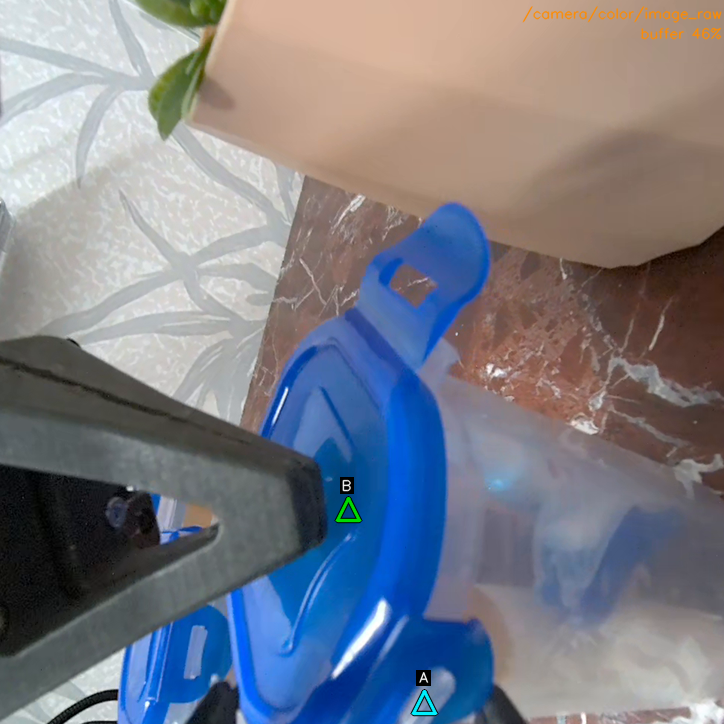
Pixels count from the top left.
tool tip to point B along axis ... 0.5 inches
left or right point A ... right
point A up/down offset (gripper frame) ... 0.6 inches up
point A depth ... 3.1 inches
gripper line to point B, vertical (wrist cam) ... 1.3 inches up
